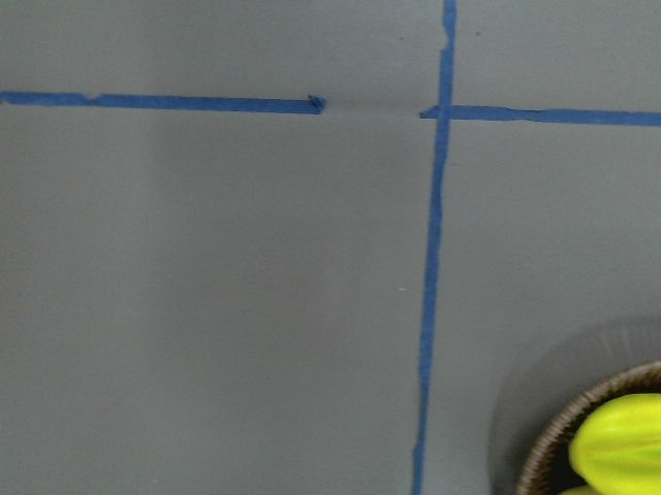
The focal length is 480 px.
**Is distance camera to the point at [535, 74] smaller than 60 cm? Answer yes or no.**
yes

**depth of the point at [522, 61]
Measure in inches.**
The depth is 13.6 in.

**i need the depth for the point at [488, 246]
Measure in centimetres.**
35.3 cm or so.

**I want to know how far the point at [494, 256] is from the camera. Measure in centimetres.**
Maybe 35.3 cm.

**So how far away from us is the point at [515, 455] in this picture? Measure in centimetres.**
It's 35.8 cm away.

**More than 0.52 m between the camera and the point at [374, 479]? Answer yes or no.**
no

